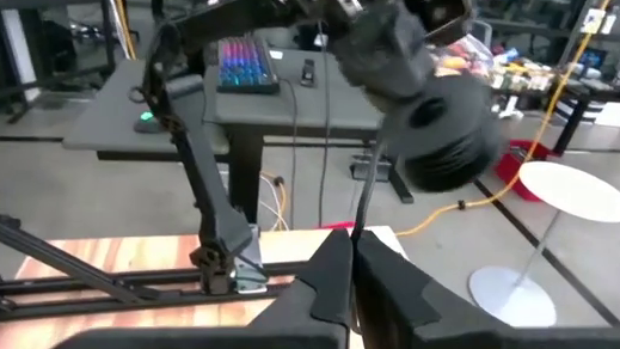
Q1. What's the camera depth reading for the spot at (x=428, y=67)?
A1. 30.2 cm or so.

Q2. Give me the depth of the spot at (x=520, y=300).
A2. The camera is 180.2 cm from the spot at (x=520, y=300).

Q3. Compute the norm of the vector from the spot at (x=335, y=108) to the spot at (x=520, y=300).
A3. I get 146.5 cm.

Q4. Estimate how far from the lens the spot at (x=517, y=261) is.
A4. Looks like 209.1 cm.

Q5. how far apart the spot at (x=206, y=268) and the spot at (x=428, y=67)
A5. It comes to 51.7 cm.

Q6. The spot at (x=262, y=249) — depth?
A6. The camera is 81.9 cm from the spot at (x=262, y=249).

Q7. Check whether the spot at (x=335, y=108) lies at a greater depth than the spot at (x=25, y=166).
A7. No.

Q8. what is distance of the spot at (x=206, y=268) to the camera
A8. Roughly 66.6 cm from the viewpoint.

